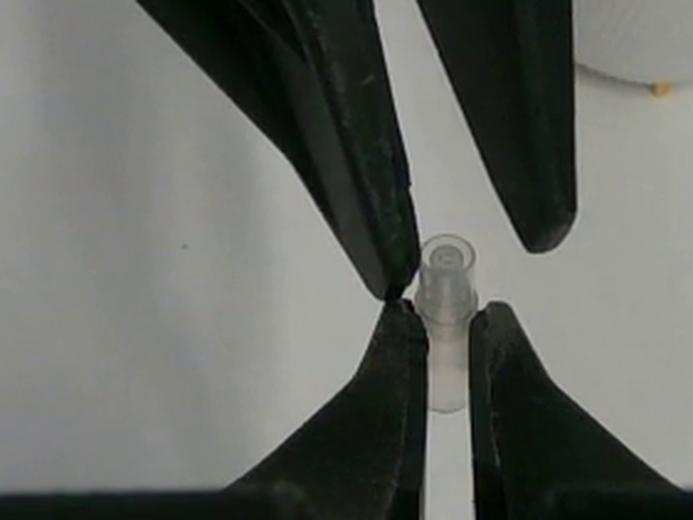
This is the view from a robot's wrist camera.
Camera distance of point (659, 70)? Answer in a sentence. -> The camera sees point (659, 70) at a depth of 17.8 inches.
distance camera point (178, 479)
Answer in a sentence. -> The distance between the lens and point (178, 479) is 15.1 inches.
Tell me how far into the scene point (307, 269) sits, measured from the camera. Answer in a sentence. -> The distance from the camera to point (307, 269) comes out to 16.6 inches.
Depth estimate for point (82, 358), please. Answer in a sentence. -> Point (82, 358) has a depth from the camera of 15.6 inches.
Looking at this photo, what's the depth of point (252, 316)? Answer in a sentence. -> From the lens, point (252, 316) is about 16.2 inches away.
depth of point (72, 89)
Answer in a sentence. -> Point (72, 89) lies at roughly 17.5 inches from the camera.
